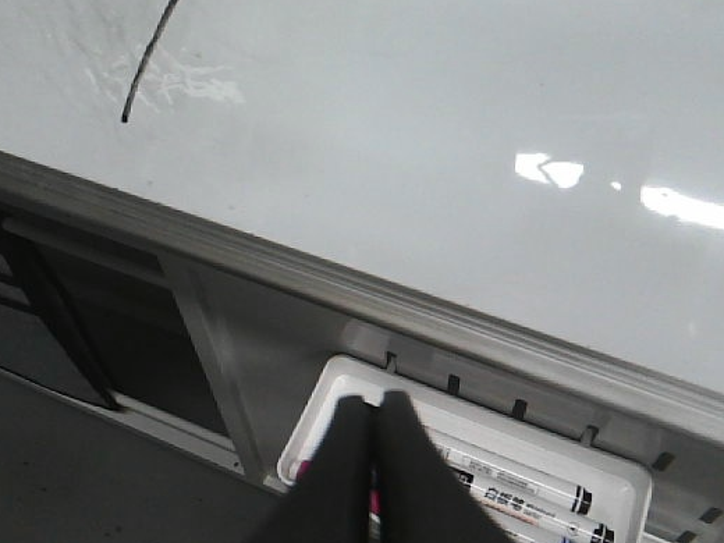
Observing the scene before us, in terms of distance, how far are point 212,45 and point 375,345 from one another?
0.193m

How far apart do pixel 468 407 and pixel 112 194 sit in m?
0.230

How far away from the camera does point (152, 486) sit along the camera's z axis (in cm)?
109.3

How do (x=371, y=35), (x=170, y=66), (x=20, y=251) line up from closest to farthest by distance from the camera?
1. (x=371, y=35)
2. (x=170, y=66)
3. (x=20, y=251)

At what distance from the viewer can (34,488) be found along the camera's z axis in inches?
43.40

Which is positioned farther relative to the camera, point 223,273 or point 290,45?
point 223,273

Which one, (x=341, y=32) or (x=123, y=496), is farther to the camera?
(x=123, y=496)

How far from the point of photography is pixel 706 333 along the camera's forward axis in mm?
251

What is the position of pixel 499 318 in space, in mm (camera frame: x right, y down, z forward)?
(55, 19, 274)

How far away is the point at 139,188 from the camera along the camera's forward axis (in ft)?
1.045

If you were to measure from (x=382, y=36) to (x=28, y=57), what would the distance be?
0.573ft

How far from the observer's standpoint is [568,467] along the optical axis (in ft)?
1.283

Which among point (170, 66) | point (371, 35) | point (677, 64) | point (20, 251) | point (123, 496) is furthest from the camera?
point (123, 496)

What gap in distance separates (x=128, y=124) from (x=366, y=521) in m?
0.277

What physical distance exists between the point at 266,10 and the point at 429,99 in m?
0.079

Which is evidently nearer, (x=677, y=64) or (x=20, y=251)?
(x=677, y=64)

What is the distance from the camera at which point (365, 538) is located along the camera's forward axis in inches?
2.96

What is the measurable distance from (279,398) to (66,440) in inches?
30.60

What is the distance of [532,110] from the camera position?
25.6 centimetres

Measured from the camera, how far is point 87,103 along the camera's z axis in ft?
1.049

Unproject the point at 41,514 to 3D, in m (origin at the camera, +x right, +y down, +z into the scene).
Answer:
(-0.493, 0.373, 1.074)

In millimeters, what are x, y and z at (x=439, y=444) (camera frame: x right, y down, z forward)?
(46, 102, 404)

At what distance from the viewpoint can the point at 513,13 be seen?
9.90 inches
